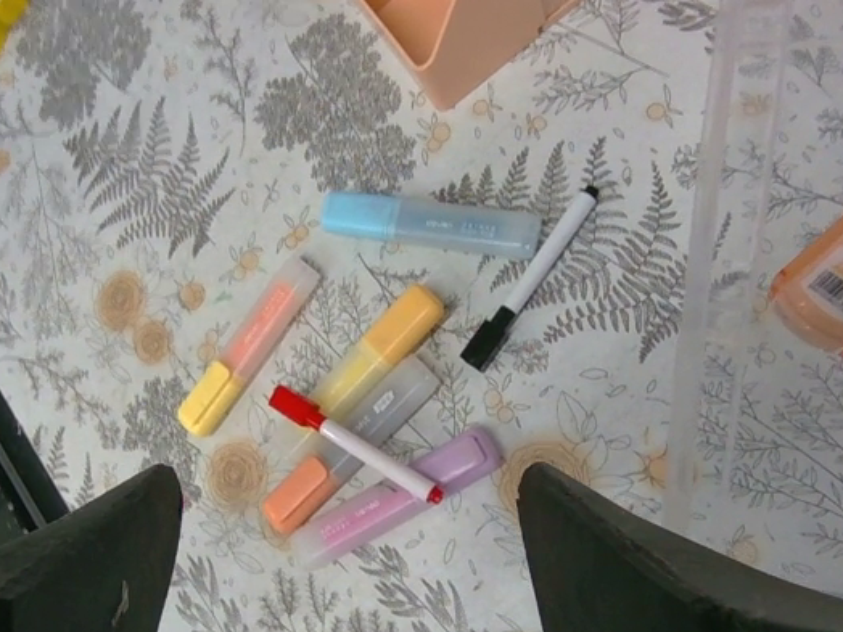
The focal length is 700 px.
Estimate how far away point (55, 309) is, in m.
0.476
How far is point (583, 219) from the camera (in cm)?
33.8
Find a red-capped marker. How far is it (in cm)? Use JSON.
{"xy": [291, 402], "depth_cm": 36.3}
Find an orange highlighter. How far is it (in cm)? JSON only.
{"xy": [238, 362], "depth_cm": 39.5}
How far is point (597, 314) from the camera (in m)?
0.334
